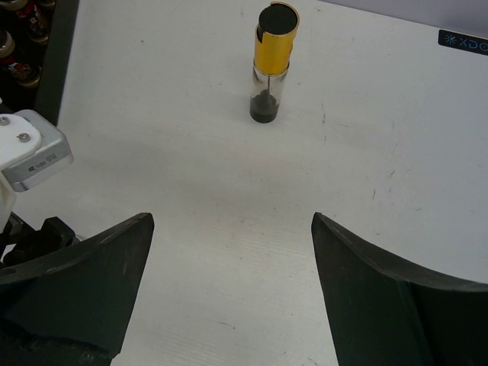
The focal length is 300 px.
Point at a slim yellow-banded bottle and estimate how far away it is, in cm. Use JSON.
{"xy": [278, 23], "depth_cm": 28.8}
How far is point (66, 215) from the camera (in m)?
0.398
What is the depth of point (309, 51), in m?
0.486
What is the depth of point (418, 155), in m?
0.435
